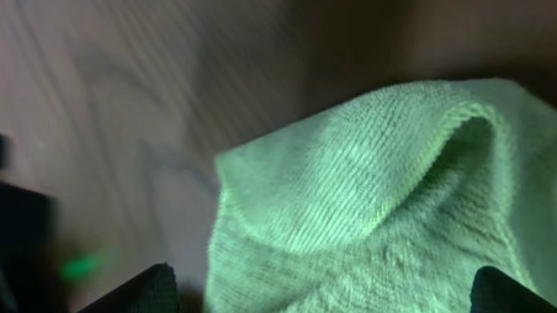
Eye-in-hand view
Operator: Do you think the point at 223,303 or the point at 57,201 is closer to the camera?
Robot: The point at 223,303
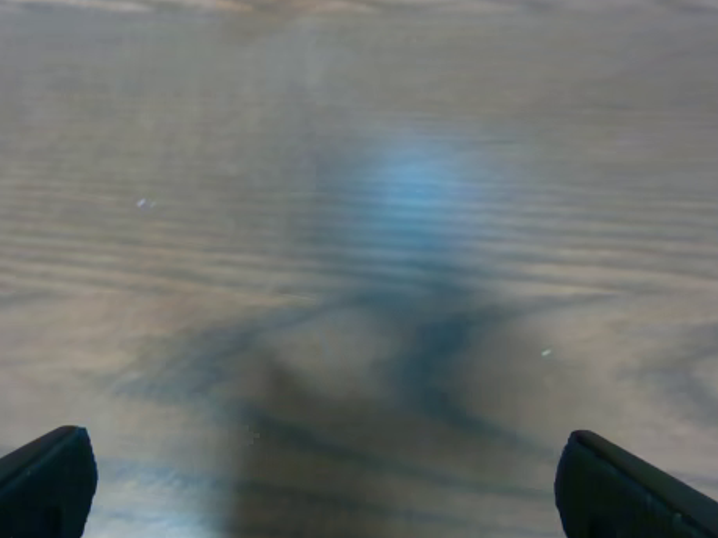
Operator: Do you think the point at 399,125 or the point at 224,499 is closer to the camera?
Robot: The point at 224,499
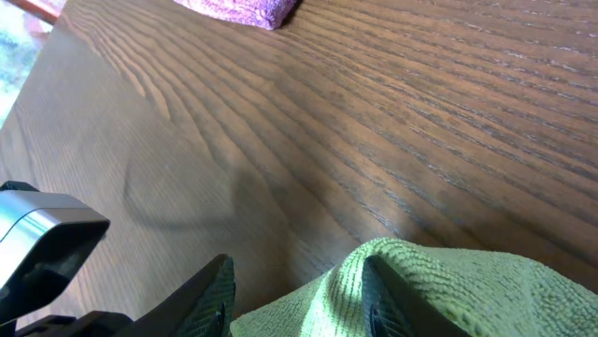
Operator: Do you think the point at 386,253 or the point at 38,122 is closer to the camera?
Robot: The point at 386,253
